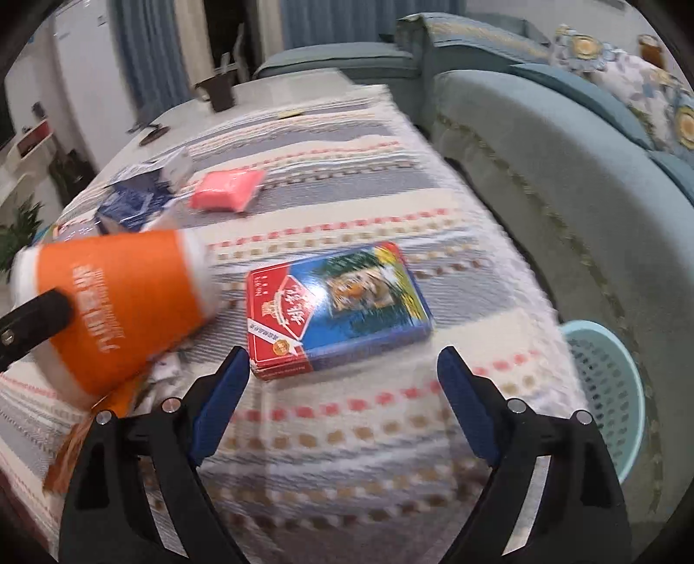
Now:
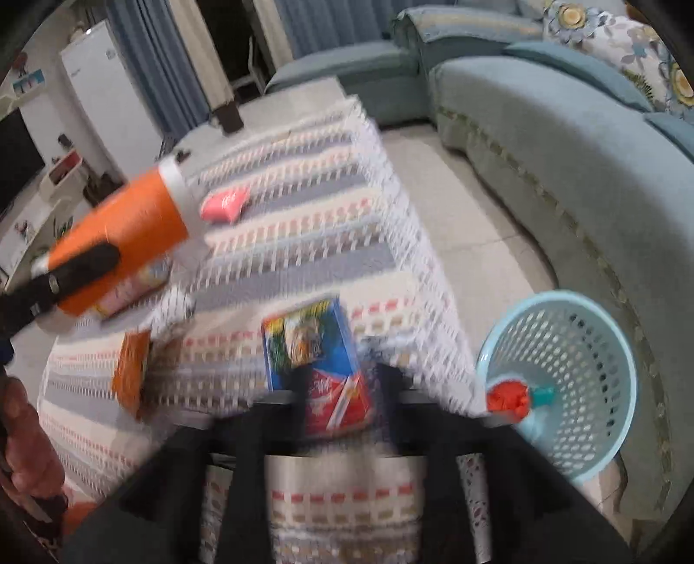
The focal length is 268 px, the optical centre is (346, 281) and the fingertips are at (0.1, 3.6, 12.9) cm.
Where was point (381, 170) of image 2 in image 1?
[445, 170]
